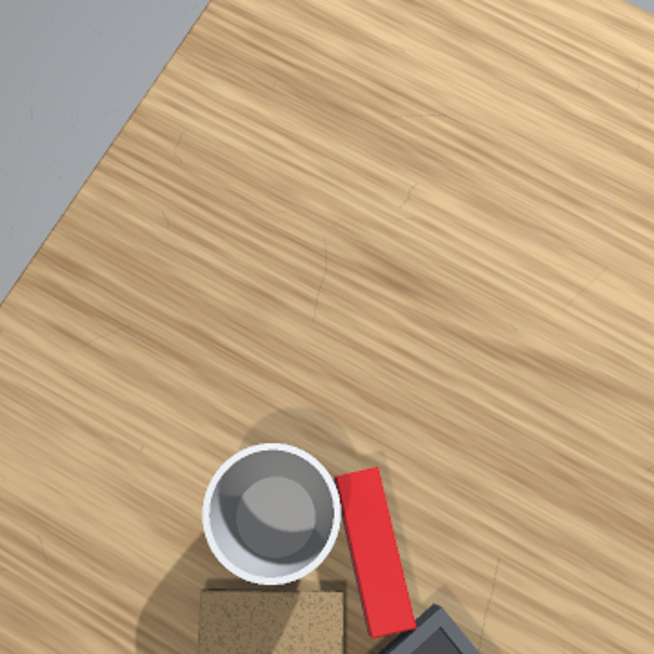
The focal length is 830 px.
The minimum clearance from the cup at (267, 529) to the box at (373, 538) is 0.5 cm.
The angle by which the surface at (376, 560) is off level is 0°.
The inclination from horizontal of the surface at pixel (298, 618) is 0°.
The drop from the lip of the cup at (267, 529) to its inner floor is 4.9 cm.
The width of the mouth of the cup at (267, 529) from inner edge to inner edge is 5.2 cm.
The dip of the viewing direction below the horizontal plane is 75°.
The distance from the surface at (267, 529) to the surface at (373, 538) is 5.2 cm.
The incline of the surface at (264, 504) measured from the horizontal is 0°.
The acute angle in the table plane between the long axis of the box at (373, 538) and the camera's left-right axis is 77°.
